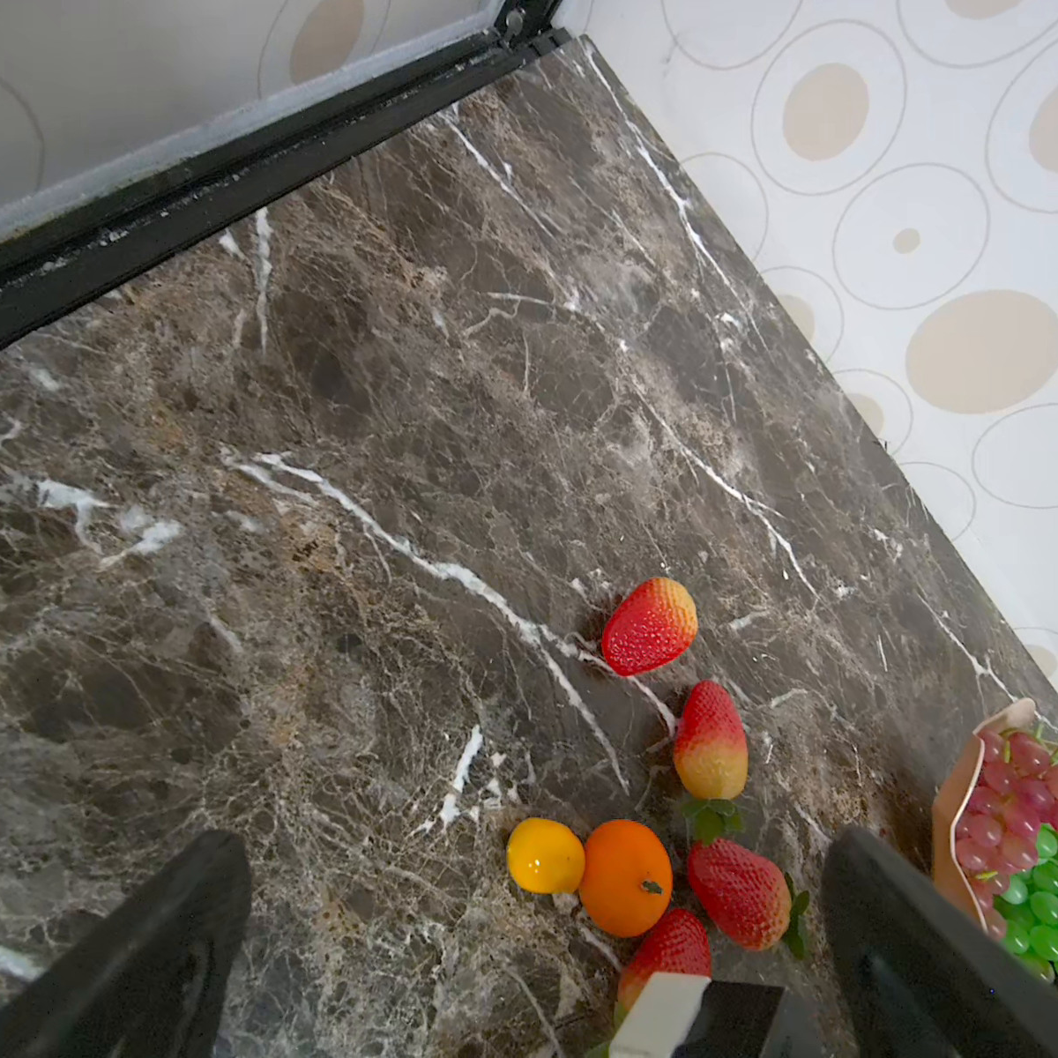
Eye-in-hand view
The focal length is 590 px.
> Can you confirm whether the orange fruit seen at (625, 879) is narrower than 20 mm? Yes or no?
no
> Relative to the orange fruit seen at (625, 879), where is the larger yellow fruit seen at (543, 850) along the camera's left/right, up/down and forward/back axes?
left: 35 mm; up: 17 mm; back: 10 mm
